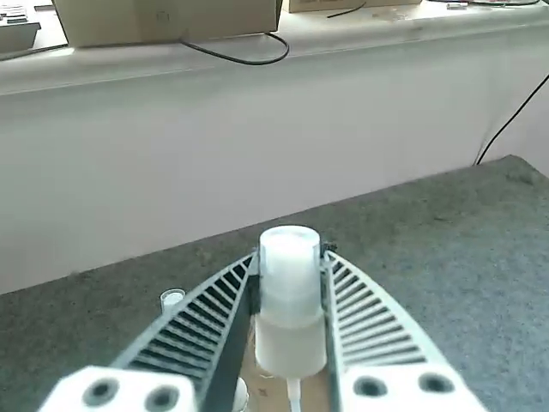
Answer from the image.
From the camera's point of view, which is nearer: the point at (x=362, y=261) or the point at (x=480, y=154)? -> the point at (x=362, y=261)
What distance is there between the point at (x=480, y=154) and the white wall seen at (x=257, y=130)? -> 0.433 m
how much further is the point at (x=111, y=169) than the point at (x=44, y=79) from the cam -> 0.101 m
